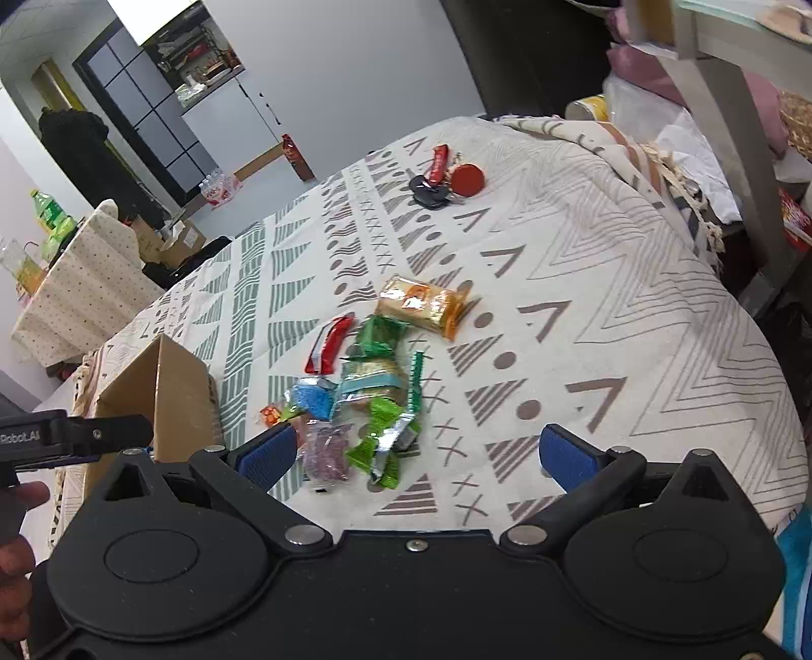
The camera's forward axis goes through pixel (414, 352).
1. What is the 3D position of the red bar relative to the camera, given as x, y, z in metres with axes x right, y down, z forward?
[-0.084, 0.009, 0.368]
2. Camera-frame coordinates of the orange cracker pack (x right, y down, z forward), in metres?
[0.005, -0.025, 0.334]
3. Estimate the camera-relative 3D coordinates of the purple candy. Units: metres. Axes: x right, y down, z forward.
[-0.068, 0.091, 0.278]
